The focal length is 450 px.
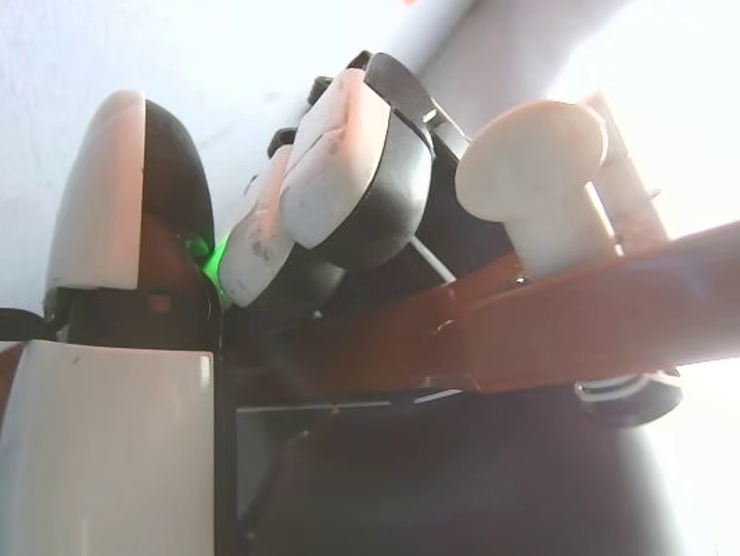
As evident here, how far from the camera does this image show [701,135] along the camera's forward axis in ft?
1.038

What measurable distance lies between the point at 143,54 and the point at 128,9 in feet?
0.095

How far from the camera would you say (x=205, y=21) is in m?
0.246

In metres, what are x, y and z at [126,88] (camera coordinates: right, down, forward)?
(-0.137, -0.107, 0.256)

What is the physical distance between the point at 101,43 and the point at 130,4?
0.025 m

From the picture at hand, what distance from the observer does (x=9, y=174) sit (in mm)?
264

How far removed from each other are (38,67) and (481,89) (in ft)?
1.026

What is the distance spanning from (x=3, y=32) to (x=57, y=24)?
0.022 metres

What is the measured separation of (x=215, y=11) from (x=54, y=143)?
0.121 m

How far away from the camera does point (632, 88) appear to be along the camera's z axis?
0.326m

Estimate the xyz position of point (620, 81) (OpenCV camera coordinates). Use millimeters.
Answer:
(182, -143, 328)

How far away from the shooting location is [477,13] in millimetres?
367

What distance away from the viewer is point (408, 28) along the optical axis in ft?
1.144

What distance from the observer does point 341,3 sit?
0.946 feet

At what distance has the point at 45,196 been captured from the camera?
0.976 ft

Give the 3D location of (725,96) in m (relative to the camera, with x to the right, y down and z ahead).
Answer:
(0.239, -0.122, 0.299)

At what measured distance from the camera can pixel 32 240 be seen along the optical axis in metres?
0.331

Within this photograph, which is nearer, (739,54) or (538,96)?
(739,54)

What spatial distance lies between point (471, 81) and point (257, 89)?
18.6 centimetres
